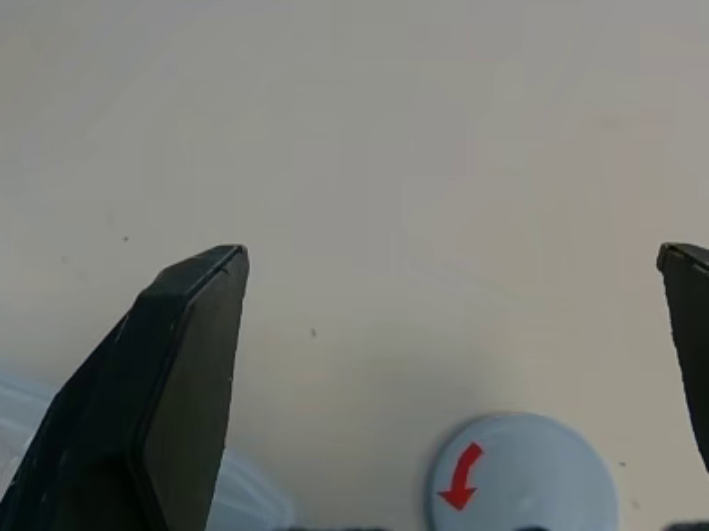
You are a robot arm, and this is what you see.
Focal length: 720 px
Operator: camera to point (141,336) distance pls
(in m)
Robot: ~0.099 meters
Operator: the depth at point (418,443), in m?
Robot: ~0.211 meters
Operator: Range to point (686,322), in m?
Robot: ~0.113 meters
